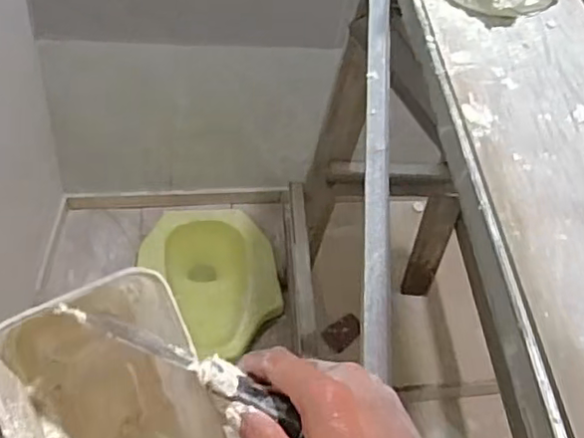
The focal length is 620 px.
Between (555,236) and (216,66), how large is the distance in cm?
117.7

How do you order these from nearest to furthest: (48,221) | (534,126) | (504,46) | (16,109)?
1. (534,126)
2. (504,46)
3. (16,109)
4. (48,221)

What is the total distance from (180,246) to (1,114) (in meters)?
0.67

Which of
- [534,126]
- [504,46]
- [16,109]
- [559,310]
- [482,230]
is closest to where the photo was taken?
[559,310]

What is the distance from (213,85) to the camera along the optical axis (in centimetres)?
158.1

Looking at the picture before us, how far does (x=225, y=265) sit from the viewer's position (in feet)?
5.96

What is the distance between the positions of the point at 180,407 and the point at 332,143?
76.6cm

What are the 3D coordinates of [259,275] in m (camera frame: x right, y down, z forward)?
(-0.082, 0.140, 1.660)

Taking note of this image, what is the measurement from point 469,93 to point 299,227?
0.70m

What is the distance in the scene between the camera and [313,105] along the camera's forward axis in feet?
5.21

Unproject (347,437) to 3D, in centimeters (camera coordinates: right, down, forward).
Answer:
(3.2, 12.0, 36.3)

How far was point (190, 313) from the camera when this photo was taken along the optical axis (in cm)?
159.9

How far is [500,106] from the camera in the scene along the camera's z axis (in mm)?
607

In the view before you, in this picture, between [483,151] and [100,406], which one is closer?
[100,406]

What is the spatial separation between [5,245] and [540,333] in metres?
1.32

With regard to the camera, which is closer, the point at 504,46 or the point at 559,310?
the point at 559,310

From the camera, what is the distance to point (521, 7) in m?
0.68

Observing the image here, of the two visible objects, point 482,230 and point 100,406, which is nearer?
point 100,406

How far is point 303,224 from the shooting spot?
127.3cm

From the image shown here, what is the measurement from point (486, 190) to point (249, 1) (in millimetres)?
1053

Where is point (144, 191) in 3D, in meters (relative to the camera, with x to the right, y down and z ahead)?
(-0.419, -0.084, 1.799)

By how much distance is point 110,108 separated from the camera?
1588 mm

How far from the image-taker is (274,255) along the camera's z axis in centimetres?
169.1
